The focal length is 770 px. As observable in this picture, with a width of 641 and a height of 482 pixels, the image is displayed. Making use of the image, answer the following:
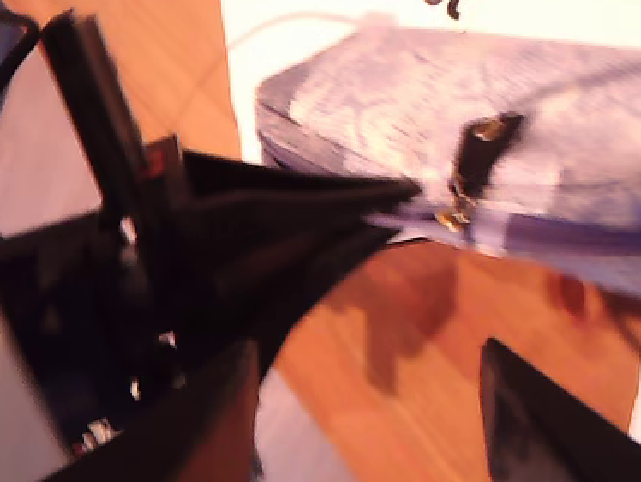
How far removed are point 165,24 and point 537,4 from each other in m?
0.268

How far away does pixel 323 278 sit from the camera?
0.837ft

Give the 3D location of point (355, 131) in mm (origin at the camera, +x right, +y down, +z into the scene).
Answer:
(13, -39, 276)

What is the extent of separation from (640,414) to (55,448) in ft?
0.687

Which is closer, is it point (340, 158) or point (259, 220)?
point (259, 220)

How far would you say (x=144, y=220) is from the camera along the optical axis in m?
0.228

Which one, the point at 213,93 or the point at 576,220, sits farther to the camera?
the point at 213,93

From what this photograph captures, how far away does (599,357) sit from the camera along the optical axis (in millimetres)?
300

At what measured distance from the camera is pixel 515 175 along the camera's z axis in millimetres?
230

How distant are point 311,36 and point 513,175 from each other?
0.679 feet

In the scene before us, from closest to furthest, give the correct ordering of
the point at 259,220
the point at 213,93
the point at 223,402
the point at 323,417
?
the point at 223,402 < the point at 259,220 < the point at 323,417 < the point at 213,93

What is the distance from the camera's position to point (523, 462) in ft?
0.349

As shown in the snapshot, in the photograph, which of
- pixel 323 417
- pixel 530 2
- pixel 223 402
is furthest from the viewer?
pixel 323 417

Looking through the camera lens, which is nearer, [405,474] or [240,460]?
[240,460]

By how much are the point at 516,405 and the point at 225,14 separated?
1.285 ft

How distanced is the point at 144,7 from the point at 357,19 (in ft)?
0.634

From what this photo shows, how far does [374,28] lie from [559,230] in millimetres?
193

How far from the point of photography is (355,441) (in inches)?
15.31

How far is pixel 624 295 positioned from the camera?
292 millimetres

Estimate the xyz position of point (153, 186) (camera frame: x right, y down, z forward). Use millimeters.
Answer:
(-49, -16, 228)

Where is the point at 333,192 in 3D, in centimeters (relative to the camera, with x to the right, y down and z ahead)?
(0.4, -1.6, 25.1)

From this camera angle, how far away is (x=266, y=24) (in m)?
0.431

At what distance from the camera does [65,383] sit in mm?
232
